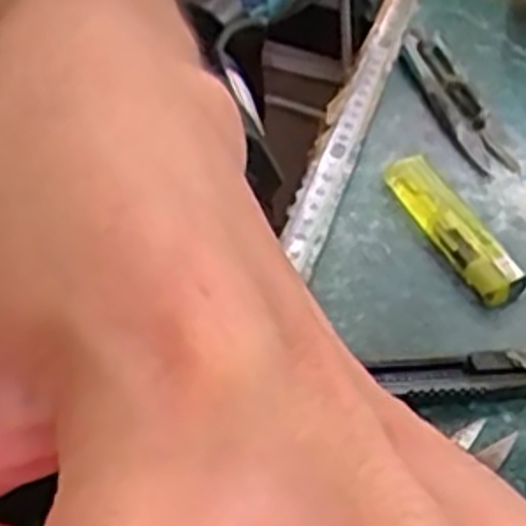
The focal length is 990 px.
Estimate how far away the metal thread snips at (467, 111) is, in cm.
43.9
